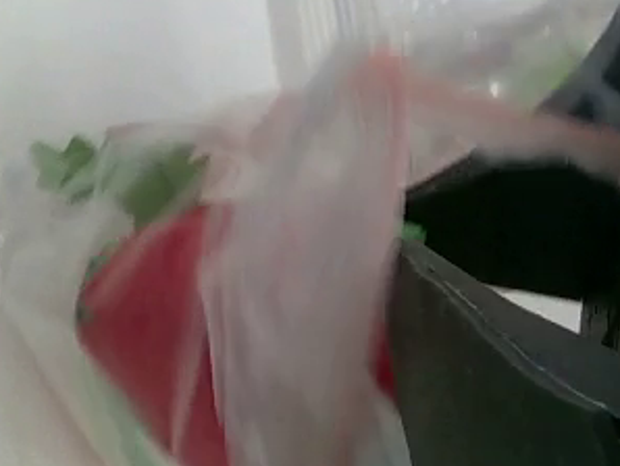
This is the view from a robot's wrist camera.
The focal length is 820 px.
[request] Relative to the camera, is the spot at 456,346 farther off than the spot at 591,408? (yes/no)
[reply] yes
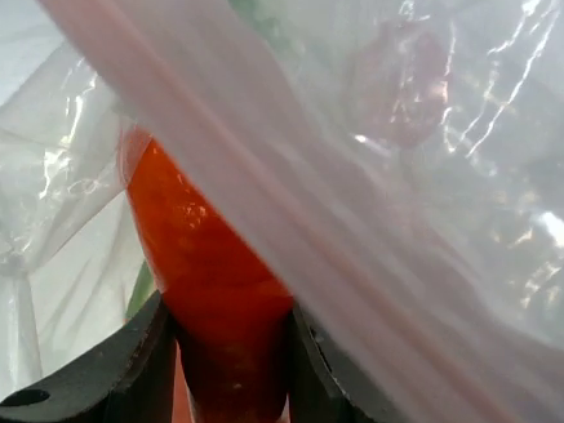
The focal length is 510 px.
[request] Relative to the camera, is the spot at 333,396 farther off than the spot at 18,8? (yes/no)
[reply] no
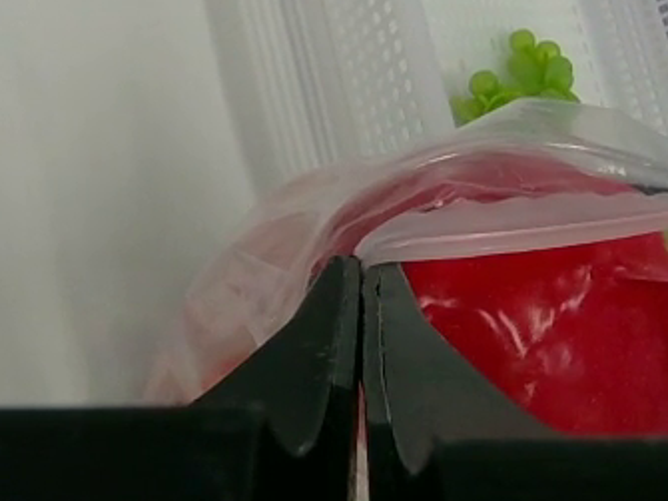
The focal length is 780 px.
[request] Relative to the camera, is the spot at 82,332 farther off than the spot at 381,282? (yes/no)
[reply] yes
